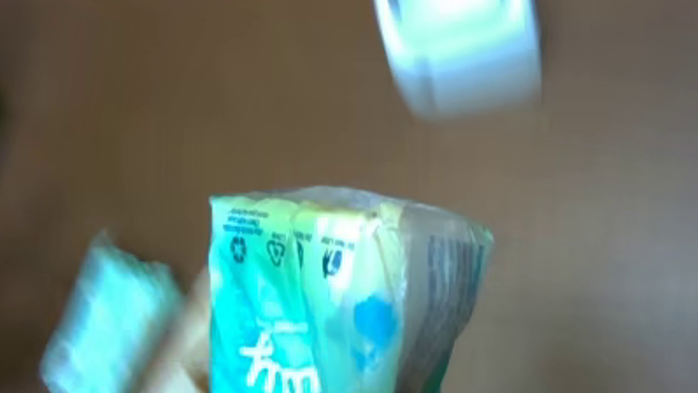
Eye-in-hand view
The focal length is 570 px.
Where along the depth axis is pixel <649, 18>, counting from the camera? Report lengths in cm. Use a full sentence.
Along the camera's viewing axis, pixel <649, 18> is 38.6cm out.
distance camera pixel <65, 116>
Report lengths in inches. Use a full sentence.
The camera is separated from pixel <65, 116> by 24.3in.
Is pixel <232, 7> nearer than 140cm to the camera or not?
yes
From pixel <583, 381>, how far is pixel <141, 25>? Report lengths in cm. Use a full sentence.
The distance from pixel <583, 381> to pixel <141, 25> is 54.3cm.
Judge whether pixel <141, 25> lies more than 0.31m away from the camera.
yes
